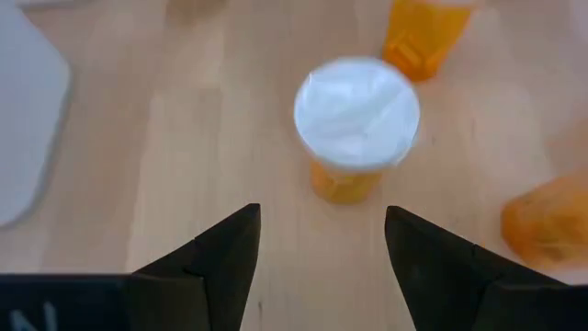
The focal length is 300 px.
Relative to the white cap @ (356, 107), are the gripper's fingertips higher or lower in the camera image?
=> lower
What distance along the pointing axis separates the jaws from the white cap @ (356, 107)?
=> 0.5 inches
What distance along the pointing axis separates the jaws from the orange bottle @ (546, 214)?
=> 0.7 inches
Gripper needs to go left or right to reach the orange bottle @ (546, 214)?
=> right
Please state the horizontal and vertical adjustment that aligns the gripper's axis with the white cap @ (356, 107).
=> right by 0.4 inches / up by 1.6 inches
